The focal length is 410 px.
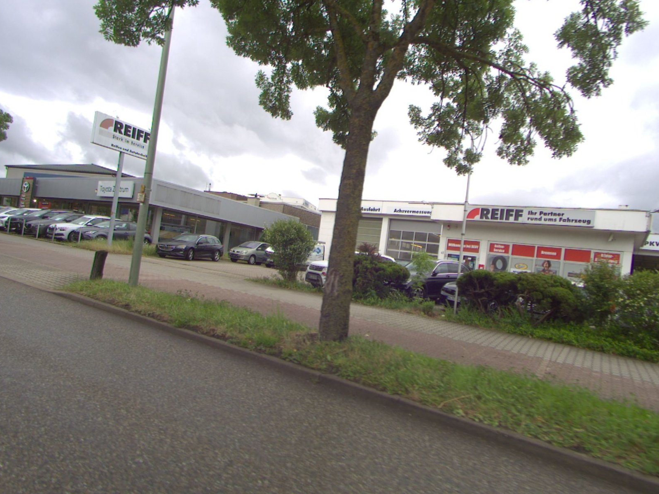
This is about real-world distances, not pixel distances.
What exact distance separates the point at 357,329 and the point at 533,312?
17.2ft

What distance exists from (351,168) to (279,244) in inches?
347

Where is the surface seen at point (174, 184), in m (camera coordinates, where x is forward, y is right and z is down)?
(26.88, -10.00, -3.90)

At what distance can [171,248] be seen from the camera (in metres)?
21.8

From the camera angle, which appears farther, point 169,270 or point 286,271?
point 169,270

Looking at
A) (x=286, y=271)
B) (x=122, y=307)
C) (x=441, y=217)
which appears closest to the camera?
(x=122, y=307)

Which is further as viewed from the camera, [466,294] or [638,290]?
[466,294]

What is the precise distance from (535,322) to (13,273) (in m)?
12.9

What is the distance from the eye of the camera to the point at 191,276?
14.0 metres

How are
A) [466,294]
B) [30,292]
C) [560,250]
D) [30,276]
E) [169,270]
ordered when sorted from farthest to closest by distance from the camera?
[560,250] > [169,270] > [466,294] > [30,276] > [30,292]

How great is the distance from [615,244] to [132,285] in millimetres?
19698

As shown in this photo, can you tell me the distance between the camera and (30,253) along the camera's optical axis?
14.9 meters

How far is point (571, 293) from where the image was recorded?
379 inches

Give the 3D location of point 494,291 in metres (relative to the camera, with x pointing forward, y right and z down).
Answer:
(10.86, 4.50, 1.17)

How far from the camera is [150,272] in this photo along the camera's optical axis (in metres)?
13.8

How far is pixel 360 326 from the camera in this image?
8.29m

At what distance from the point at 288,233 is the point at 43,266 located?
276 inches

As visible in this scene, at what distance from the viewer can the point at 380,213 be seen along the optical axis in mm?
28805

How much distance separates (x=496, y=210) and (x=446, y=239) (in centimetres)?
343

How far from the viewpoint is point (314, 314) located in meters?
9.30

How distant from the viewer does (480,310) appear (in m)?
11.0

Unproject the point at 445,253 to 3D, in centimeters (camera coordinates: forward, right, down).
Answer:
(2283, 657, 38)

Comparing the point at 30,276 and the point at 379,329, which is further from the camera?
the point at 30,276
